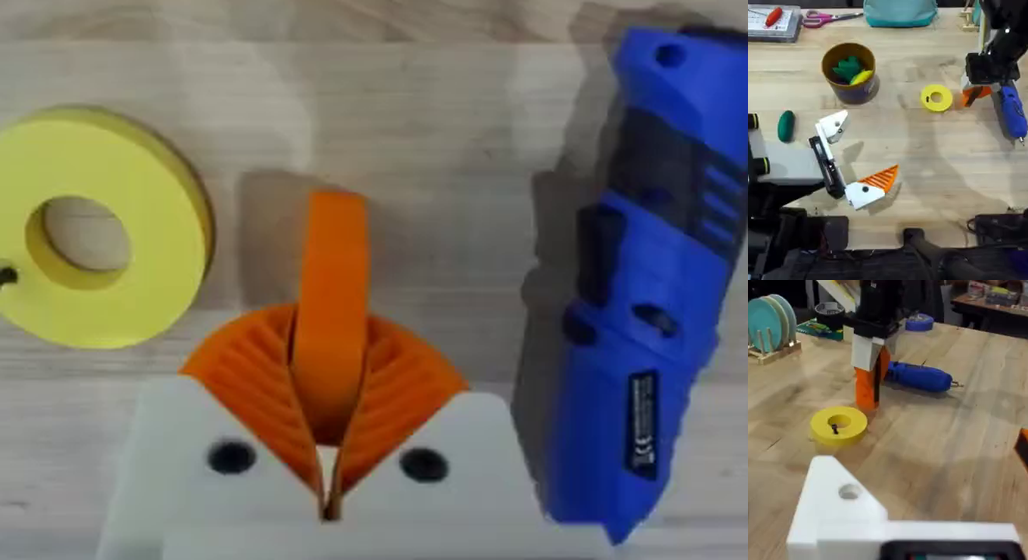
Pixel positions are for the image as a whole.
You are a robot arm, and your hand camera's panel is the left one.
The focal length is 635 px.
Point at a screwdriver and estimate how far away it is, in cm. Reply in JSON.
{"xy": [649, 275], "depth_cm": 20.8}
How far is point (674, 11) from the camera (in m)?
0.204
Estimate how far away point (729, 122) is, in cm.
18.5
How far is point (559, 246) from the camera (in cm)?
24.4
